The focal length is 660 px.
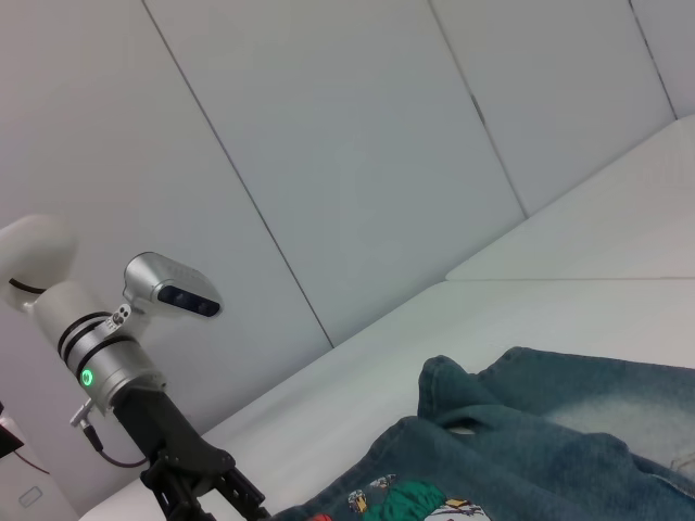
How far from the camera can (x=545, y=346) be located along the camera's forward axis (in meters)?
0.628

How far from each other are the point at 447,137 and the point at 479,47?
152 millimetres

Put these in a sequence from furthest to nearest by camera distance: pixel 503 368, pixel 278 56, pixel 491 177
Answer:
pixel 491 177
pixel 278 56
pixel 503 368

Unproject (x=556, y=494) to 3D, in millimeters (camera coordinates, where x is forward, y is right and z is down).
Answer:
(393, 120, 137)

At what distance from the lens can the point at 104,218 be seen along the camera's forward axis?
0.850 meters

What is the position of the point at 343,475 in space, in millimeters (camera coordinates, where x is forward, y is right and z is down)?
(563, -9, 182)

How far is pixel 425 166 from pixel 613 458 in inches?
27.41

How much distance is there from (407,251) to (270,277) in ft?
0.724

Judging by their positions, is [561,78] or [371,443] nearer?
[371,443]

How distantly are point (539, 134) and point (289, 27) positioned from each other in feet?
1.470

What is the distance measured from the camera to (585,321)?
2.085 ft

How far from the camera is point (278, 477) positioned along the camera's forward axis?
64.8 cm

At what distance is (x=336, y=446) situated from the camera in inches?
25.54

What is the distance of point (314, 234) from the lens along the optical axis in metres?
0.959

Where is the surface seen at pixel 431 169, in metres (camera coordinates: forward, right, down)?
(1.026, 0.122, -0.145)

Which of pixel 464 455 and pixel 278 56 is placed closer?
pixel 464 455

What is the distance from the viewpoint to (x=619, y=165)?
1127 mm

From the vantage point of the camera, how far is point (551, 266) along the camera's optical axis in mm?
829

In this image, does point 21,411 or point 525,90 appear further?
point 525,90

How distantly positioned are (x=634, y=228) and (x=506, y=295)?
0.175 meters

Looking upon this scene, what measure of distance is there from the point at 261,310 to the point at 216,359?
0.298 feet

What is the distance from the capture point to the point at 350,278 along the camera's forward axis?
3.227ft

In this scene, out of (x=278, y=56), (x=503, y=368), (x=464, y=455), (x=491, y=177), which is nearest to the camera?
(x=464, y=455)
